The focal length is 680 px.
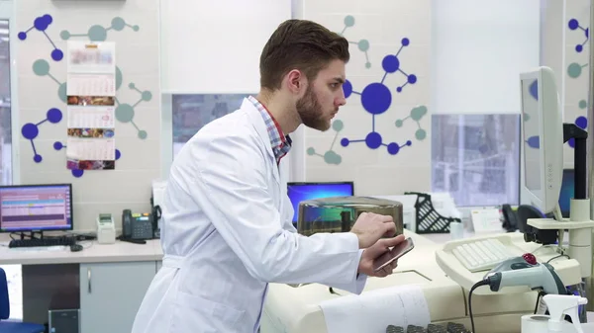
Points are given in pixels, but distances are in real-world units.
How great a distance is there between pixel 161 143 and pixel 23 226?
3.25 feet

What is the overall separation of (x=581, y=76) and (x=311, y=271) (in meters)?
4.02

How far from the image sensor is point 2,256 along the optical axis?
12.5ft

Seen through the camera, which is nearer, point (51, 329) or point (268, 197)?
point (268, 197)

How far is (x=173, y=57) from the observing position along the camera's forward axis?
177 inches

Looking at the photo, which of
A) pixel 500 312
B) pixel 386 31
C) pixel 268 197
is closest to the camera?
pixel 268 197

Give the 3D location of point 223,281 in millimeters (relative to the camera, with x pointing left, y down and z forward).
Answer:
(177, 276, 1643)

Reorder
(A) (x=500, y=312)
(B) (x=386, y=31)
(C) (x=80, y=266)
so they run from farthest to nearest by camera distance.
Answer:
(B) (x=386, y=31), (C) (x=80, y=266), (A) (x=500, y=312)

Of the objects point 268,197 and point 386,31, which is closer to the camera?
point 268,197

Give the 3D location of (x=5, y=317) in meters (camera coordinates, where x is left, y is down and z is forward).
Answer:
(1.50, 0.78, 3.51)

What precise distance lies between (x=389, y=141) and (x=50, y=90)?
2212 mm

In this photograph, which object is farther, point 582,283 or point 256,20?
point 256,20

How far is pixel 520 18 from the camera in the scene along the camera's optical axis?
16.1ft

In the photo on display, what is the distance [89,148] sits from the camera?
4.34 metres

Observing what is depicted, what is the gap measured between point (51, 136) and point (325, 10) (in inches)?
75.6

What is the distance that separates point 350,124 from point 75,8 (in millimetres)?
1905

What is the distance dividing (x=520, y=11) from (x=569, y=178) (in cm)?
201

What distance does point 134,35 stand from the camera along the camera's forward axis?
4340 millimetres

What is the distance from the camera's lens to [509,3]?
16.0 feet

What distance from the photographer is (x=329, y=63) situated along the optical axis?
1.66 meters

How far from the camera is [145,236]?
4.22 m

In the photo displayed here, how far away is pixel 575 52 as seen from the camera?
4.85m

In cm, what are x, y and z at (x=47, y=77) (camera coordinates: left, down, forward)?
(157, -56, 429)
